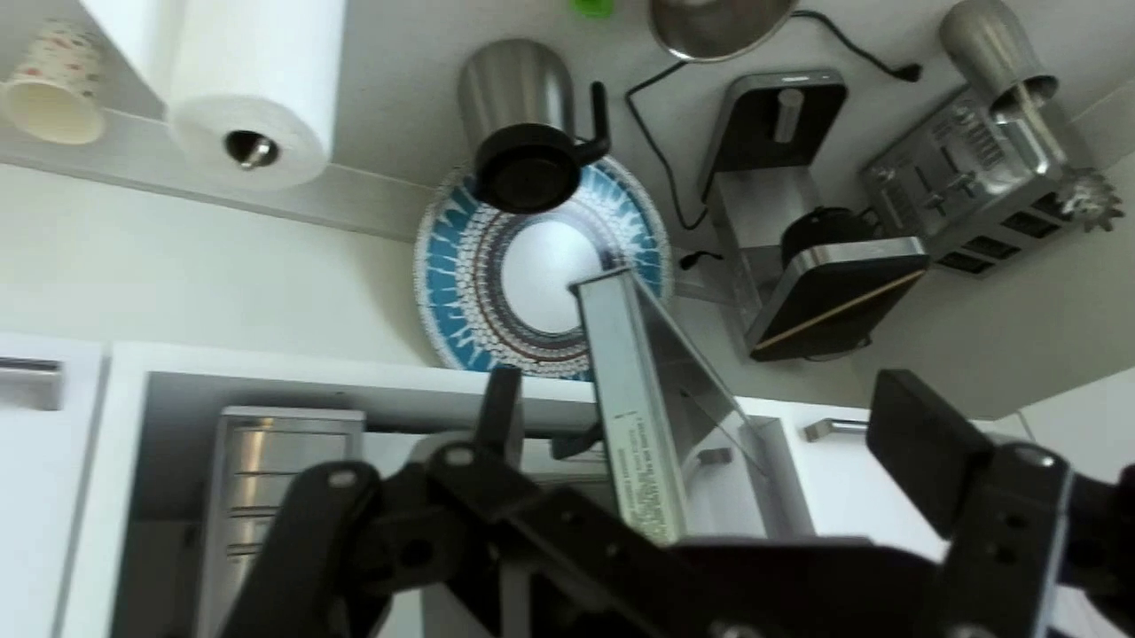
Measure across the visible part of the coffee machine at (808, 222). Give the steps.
Physical span ≈ 41.7 cm
Edges: (757, 74), (853, 349)
Apparent span = √((853 − 757)² + (349 − 74)²) = 291 px
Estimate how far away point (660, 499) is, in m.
0.288
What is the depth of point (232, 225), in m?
0.828
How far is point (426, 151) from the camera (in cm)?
94.4
